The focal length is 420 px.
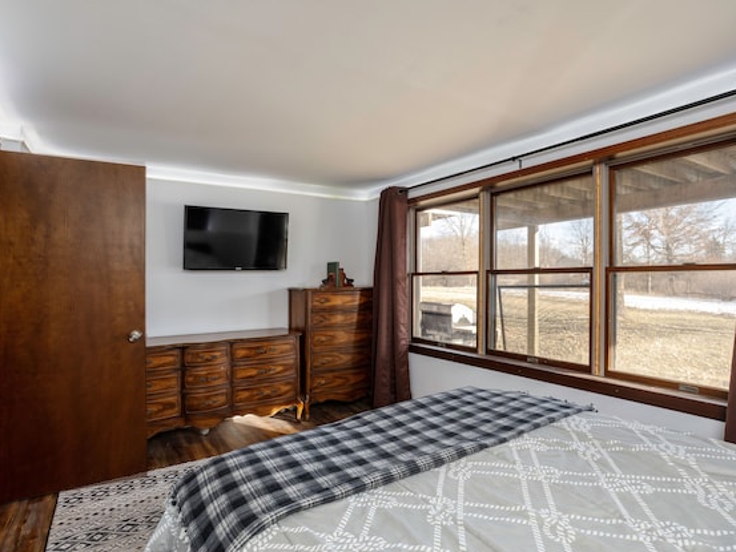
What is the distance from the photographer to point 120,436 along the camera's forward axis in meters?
2.75

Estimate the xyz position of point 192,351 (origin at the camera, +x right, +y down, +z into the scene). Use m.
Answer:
(-1.40, 0.61, 3.37)

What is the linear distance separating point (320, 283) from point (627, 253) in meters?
2.92

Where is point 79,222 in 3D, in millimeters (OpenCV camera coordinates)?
(-1794, -330, 2619)

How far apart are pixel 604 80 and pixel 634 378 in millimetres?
1698

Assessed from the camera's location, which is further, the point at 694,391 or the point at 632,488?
the point at 694,391

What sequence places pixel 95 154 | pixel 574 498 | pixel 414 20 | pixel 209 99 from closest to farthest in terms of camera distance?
pixel 574 498
pixel 414 20
pixel 209 99
pixel 95 154

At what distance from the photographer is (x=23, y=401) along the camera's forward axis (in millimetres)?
2488

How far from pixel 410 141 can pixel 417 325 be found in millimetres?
1866

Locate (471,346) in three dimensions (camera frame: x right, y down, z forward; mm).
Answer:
(893, 608, 3632)

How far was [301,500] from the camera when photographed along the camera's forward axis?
111 centimetres

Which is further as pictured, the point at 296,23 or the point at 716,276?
the point at 716,276

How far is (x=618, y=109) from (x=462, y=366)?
2166 millimetres

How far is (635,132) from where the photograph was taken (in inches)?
97.0

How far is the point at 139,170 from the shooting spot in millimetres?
2783

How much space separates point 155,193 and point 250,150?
3.67 feet

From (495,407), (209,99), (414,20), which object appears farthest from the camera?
(209,99)

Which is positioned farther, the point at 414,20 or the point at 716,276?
the point at 716,276

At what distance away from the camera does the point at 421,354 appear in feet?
13.1

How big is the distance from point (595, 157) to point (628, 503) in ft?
6.97

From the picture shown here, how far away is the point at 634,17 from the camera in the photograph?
5.35 feet

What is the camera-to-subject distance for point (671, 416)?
2279mm

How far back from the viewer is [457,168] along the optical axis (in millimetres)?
3653
